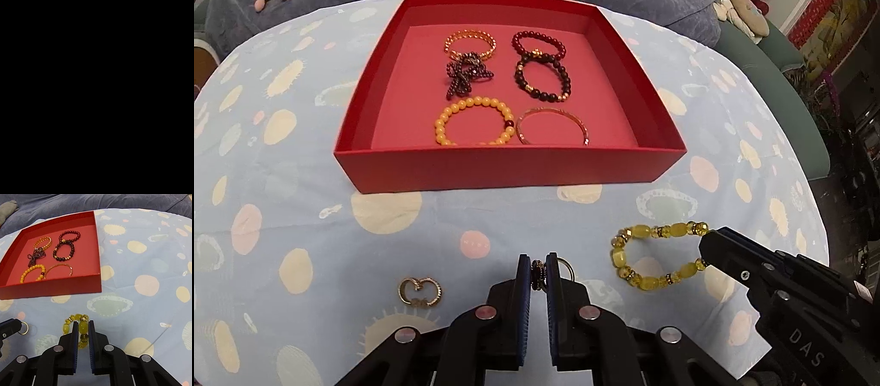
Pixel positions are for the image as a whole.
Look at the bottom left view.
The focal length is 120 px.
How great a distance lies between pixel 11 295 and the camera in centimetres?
20.3

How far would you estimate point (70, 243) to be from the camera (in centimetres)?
27.5

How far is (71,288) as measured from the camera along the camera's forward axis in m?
0.19

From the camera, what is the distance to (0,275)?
8.89 inches

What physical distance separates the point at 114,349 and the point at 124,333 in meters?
0.10

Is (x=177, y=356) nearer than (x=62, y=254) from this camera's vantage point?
Yes

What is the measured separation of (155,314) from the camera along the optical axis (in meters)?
0.17

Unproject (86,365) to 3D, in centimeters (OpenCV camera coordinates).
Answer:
(-1.2, 10.6, 14.6)

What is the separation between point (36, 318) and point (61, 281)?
0.09 meters

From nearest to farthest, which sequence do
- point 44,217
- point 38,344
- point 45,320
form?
point 38,344 → point 45,320 → point 44,217

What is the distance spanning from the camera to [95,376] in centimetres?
13.5

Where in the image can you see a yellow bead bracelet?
[83,327]

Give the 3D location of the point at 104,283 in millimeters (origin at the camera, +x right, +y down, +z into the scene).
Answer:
(15, -12, 215)

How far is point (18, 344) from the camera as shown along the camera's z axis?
0.549 feet

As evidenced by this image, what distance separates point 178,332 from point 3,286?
317 mm

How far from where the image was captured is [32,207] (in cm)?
80.7

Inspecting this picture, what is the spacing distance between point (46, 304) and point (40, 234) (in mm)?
264

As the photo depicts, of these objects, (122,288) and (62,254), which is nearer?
(122,288)
